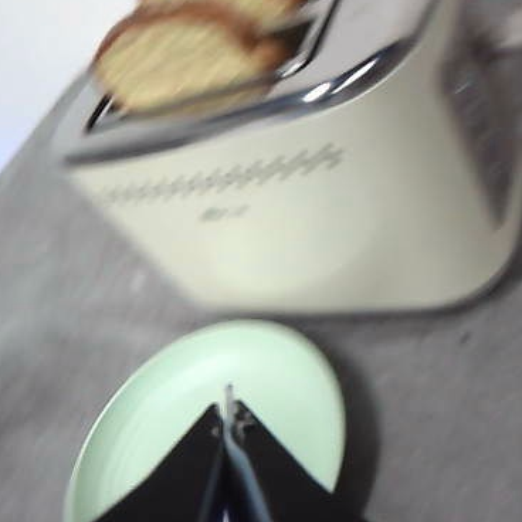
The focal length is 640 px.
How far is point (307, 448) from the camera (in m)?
0.38
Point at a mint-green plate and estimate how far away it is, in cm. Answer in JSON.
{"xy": [278, 372], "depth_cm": 42.3}
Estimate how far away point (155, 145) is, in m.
0.34
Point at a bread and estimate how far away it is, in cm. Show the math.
Position in the image: (165, 56)
Opposite edges: (173, 7), (199, 93)
Size in pixels = √((199 − 173)² + (93 − 7)²) = 90 px
Real size ≈ 4.3 cm
Distance = focal length × real size ÷ size in pixels = 640 × 4.3 ÷ 90 = 30.6 cm
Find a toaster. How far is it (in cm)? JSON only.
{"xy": [363, 187], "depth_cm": 31.4}
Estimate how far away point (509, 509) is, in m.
0.31
